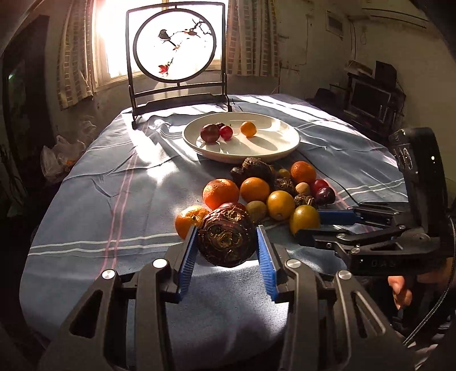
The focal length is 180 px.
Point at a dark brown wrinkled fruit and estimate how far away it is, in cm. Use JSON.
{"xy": [227, 241], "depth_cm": 10.7}
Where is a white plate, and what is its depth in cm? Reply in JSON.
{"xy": [276, 139], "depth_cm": 39.3}
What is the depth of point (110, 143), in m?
0.398
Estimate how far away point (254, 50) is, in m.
0.941
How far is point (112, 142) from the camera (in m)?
0.402
